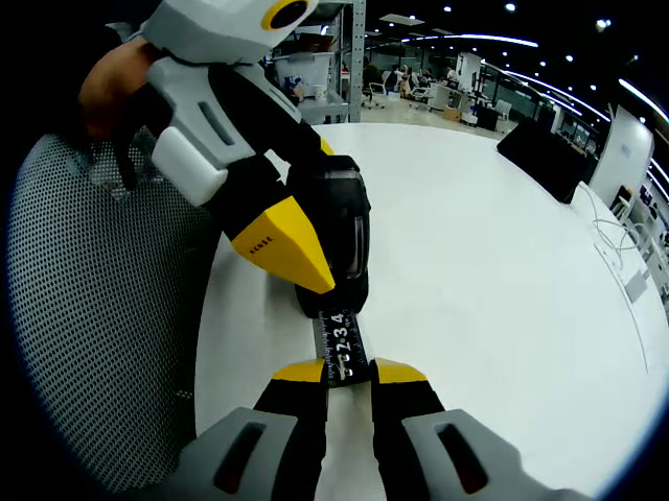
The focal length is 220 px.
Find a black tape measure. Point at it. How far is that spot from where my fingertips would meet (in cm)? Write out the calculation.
Where the fingertips would meet: pixel (349, 357), depth ≈ 12.5 cm
Black tape measure: pixel (342, 349), depth ≈ 11.8 cm
Forward = object depth - fingertip depth = 11.8 - 12.5 = -0.7 cm
Right of the fingertips ≈ -0.4 cm
Down from the fingertips ≈ -0.9 cm
Distance = sqrt(forward^2 + right^2 + down^2) = sqrt((-0.7)^2 + (-0.4)^2 + (-0.9)^2) = 1.2 cm
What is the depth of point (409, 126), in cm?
44.7
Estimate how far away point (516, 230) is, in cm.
21.2
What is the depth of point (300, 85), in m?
0.785
